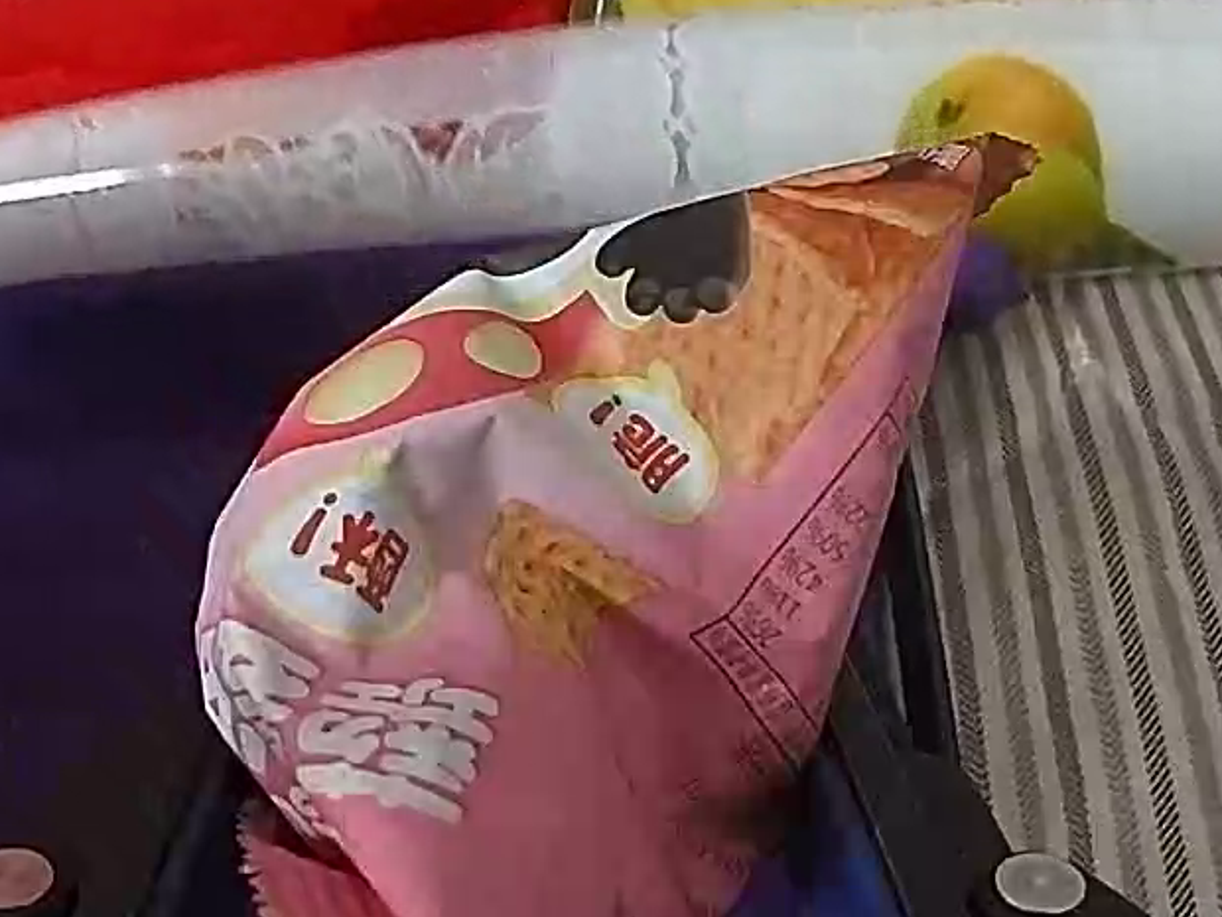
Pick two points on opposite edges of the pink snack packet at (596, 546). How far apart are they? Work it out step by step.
Actual size ≈ 4.9 cm
Opposite edges: (274, 422), (848, 644)
Apparent size = √((848 - 274)² + (644 - 422)²) = 615 px
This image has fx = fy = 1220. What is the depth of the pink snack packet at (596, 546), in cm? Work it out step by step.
Distance from the camera = focal length · actual size / apparent size = 1220 · 4.9 / 615 = 9.7 cm
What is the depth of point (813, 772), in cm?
9.5
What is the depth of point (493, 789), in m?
0.08
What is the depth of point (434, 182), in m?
0.23
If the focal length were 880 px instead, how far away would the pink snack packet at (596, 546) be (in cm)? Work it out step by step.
Distance from the camera = focal length · actual size / apparent size = 880 · 4.9 / 615 = 7.0 cm
